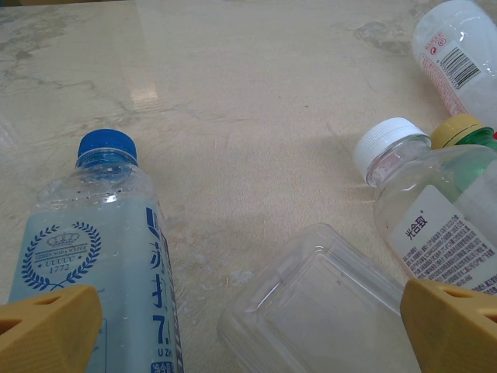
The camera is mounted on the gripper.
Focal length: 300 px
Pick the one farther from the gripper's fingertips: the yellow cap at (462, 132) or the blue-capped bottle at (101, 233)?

the yellow cap

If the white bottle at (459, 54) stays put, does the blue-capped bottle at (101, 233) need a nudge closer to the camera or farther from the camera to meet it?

farther

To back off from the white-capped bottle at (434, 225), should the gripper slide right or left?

left

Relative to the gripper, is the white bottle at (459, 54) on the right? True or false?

true

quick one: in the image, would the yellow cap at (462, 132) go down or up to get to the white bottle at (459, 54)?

up

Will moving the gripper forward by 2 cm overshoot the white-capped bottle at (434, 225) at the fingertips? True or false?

false

